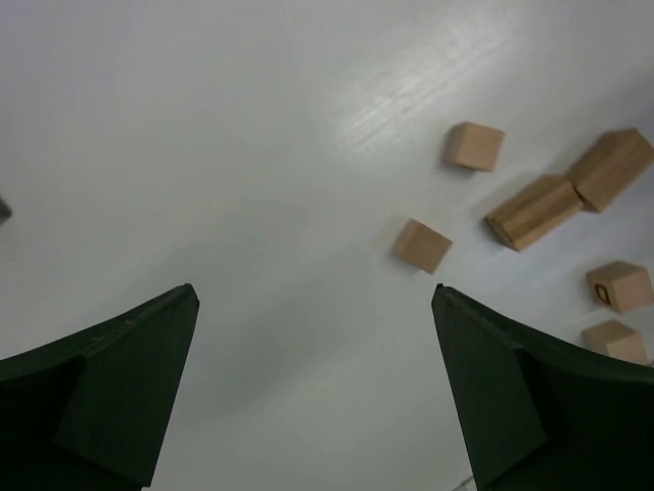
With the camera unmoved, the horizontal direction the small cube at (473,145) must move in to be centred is left.
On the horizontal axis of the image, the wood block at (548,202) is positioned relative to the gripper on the right.
